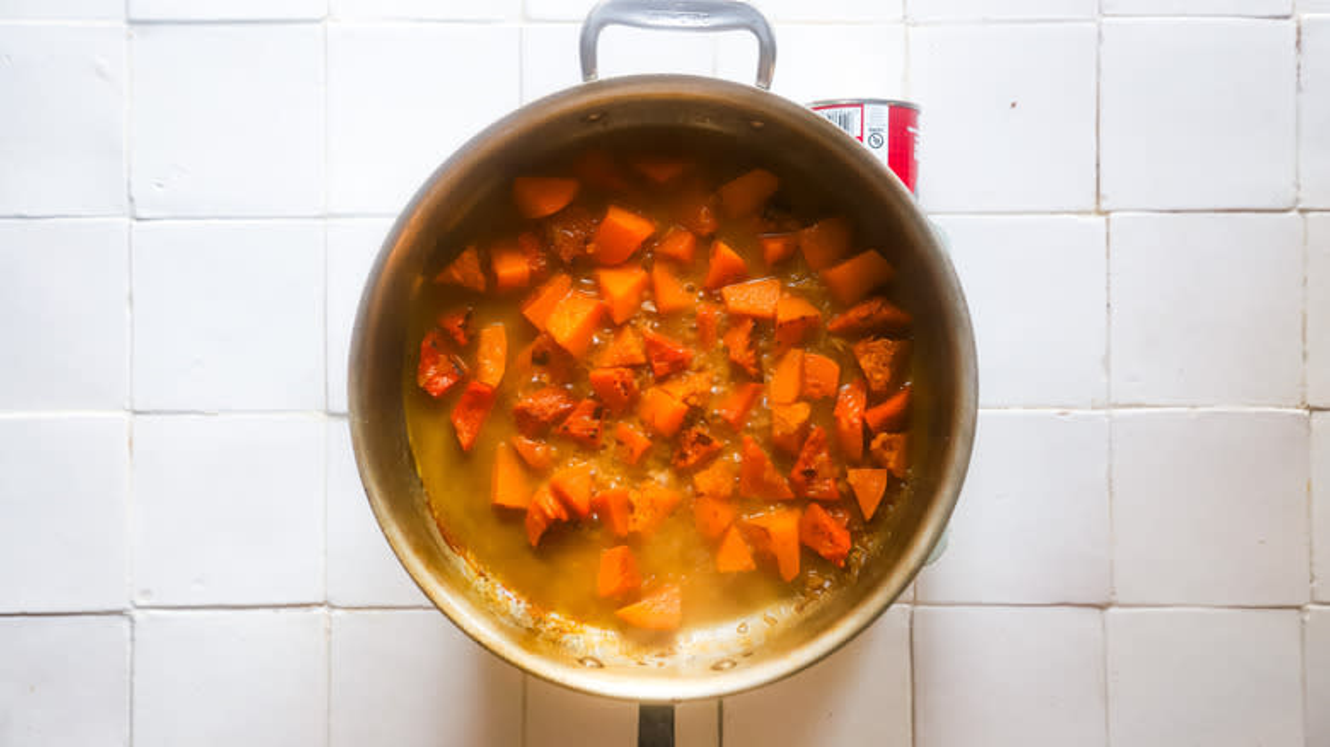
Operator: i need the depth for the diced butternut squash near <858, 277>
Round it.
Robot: 49 centimetres
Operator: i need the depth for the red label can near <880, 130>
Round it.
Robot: 48 centimetres
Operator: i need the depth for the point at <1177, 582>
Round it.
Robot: 55 centimetres
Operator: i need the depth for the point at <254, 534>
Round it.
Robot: 54 centimetres
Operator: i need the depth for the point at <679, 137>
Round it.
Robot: 49 centimetres
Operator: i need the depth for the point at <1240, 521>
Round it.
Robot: 55 centimetres
